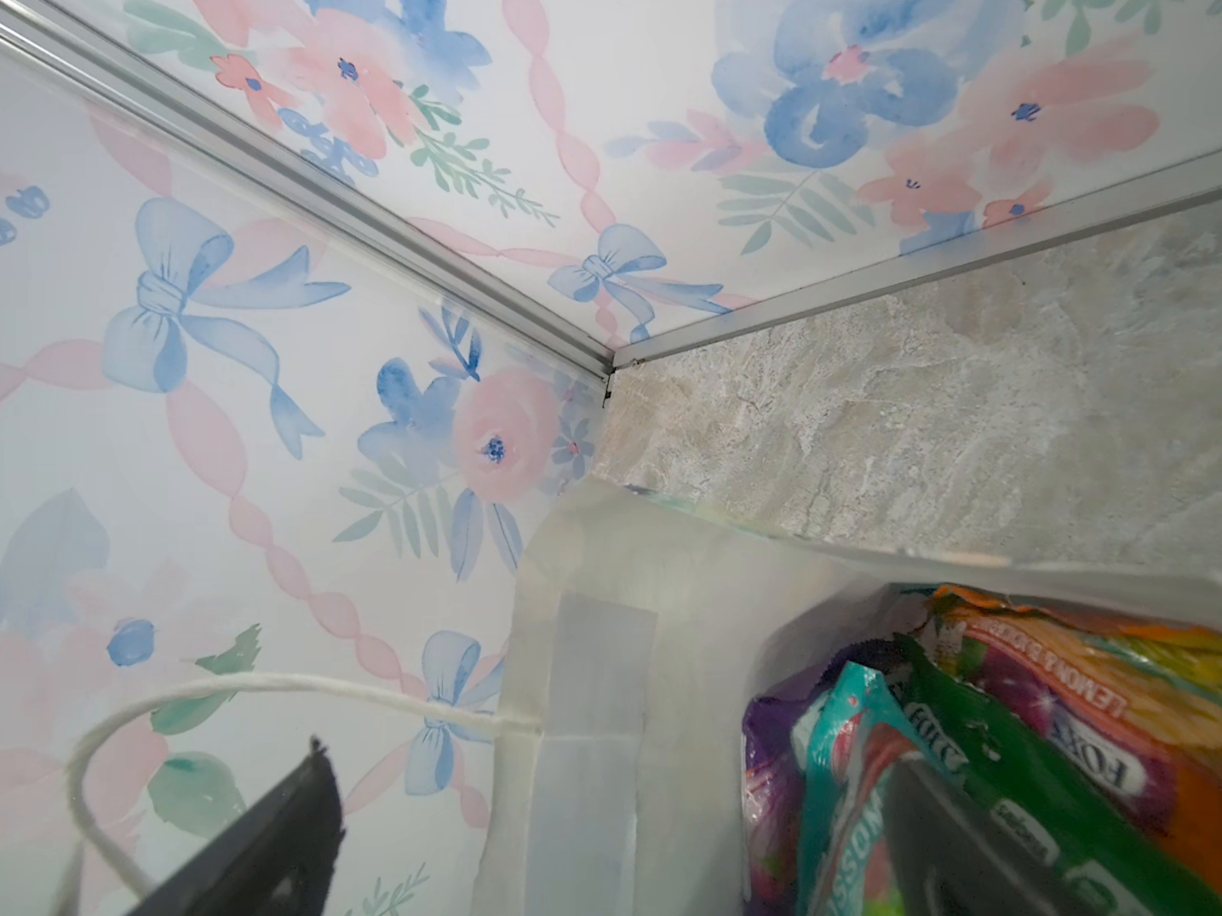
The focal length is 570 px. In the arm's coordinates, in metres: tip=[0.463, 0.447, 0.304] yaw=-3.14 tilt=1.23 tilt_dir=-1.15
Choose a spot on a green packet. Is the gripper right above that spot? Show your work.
Green packet: at (1018, 777)
Where the gripper would land: (1077, 829)
Gap right in the image ≈ 0.024 m (measured in the arm's xy plane; from this camera angle, the point appears left of the landing spot)
Gap up in the image ≈ 0.008 m
Image right, in the arm's axes = (cos(yaw), sin(yaw)) = (cos(-3.14), sin(-3.14)) = (-1.000, -0.002)
Image up, in the arm's axes = (-sin(yaw), cos(yaw)) = (0.002, -1.000)
Move = gap right * image right + gap up * image up = 0.024 * (-1.000, -0.002) + 0.008 * (0.002, -1.000) = (-0.024, -0.008) m
Target = tip + move = (0.463, 0.447) + (-0.024, -0.008) = (0.439, 0.439) m
Length of the move = sqrt((-0.024)^2 + (-0.008)^2) = 0.025 m
Lined up (within 0.02 m)? 0.025 >= 0.02, so no
